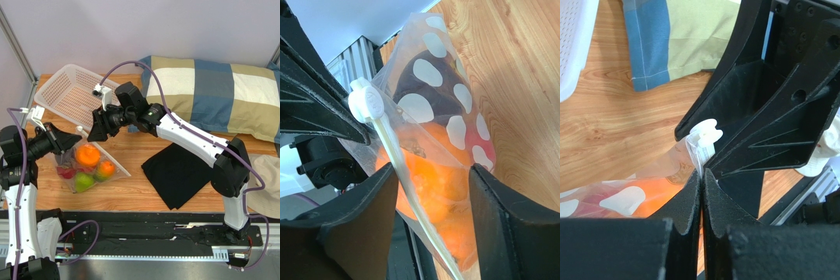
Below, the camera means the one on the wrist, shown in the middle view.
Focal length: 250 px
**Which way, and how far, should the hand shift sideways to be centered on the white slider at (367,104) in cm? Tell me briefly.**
Estimate: 3.1 centimetres to the left.

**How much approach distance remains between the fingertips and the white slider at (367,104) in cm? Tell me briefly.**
The white slider at (367,104) is 0.9 centimetres ahead.

